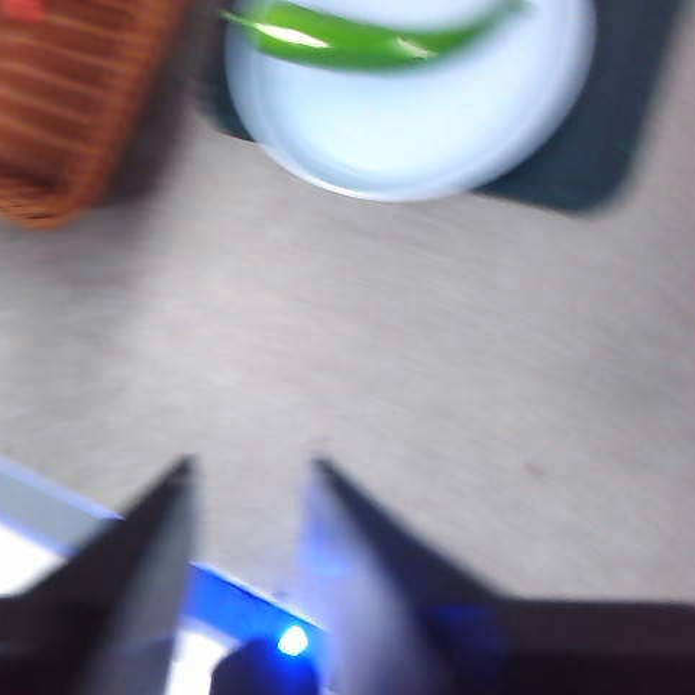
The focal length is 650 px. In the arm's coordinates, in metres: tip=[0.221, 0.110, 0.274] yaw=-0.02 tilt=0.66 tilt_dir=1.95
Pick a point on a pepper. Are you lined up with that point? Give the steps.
Pepper: pixel (372, 36)
Going straight down, the gripper lands at: (378, 492)
Gap right in the image ≈ 0.009 m
Gap up in the image ≈ 0.261 m
Image right, in the arm's axes = (cos(yaw), sin(yaw)) = (cos(-0.02), sin(-0.02)) = (1.000, -0.020)
Image up, in the arm's axes = (-sin(yaw), cos(yaw)) = (0.020, 1.000)
Move = gap right * image right + gap up * image up = 0.009 * (1.000, -0.020) + 0.261 * (0.020, 1.000) = (0.014, 0.261) m
Target = tip + move = (0.221, 0.110) + (0.014, 0.261) = (0.235, 0.371) m
Distance to move = sqrt(0.014^2 + 0.261^2) = 0.261 m
Lined up (within 0.02 m)? 0.261 >= 0.02, so no
